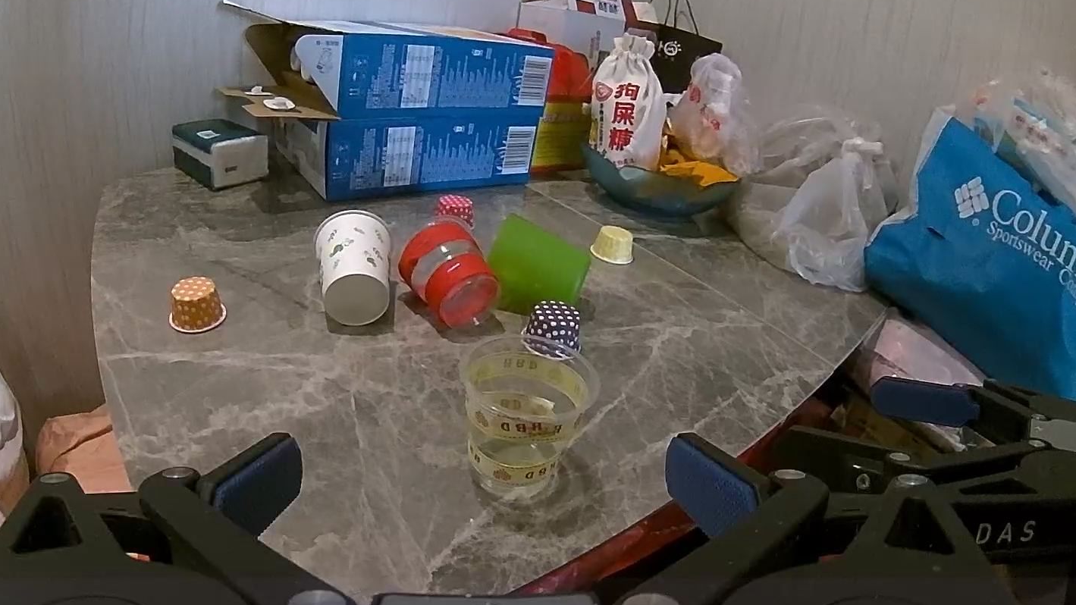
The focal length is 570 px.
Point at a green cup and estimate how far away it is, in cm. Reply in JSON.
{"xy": [538, 264], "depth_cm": 48.2}
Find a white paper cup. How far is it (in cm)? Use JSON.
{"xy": [352, 264], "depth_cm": 42.9}
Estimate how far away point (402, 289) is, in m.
0.51
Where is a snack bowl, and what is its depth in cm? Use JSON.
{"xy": [661, 185], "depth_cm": 71.4}
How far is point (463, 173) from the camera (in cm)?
75.6
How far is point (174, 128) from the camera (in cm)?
70.9
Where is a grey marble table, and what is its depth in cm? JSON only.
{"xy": [301, 378], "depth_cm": 38.9}
